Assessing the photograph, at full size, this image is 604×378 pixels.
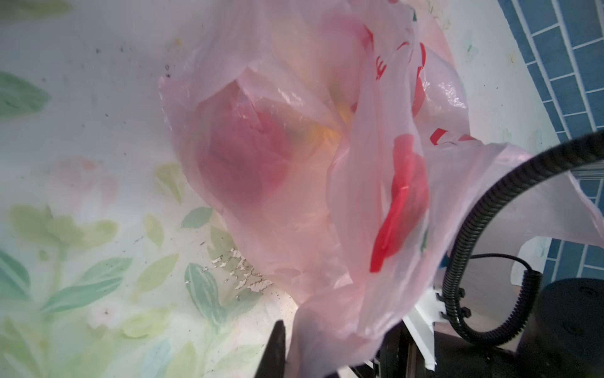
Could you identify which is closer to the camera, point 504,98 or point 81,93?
point 81,93

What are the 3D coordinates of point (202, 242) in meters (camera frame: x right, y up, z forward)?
(-0.082, -0.030, 0.190)

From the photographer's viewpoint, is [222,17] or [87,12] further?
[222,17]

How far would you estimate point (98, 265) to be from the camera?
15.9 centimetres

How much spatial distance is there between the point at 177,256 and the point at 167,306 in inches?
1.59

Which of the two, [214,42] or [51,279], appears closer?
[51,279]

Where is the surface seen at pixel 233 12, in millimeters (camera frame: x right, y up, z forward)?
(-53, 159, 186)

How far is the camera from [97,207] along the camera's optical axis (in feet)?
0.514

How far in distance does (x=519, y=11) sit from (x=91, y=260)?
72.4cm

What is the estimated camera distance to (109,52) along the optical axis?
6.02 inches

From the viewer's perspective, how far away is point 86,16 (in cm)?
14.7

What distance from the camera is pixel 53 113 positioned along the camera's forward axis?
0.469 feet

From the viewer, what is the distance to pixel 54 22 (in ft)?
0.460

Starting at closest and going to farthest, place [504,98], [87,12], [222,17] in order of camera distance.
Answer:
1. [87,12]
2. [222,17]
3. [504,98]

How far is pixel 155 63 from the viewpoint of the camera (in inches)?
6.50

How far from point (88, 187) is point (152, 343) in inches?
5.00

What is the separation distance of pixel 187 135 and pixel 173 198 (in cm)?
5.0

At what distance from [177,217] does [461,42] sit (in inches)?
18.46

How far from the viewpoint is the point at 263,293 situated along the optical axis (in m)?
0.219

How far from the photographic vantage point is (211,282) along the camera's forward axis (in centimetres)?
19.6

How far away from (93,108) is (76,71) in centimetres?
2.3

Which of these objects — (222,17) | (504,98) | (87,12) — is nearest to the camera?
(87,12)

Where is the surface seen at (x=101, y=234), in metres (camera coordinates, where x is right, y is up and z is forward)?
(-0.144, -0.019, 0.159)
